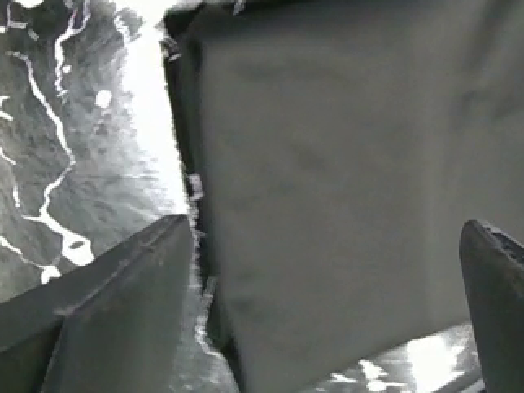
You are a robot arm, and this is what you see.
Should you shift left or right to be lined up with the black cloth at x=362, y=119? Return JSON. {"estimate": "right"}
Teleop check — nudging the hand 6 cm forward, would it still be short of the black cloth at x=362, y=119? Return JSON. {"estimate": true}
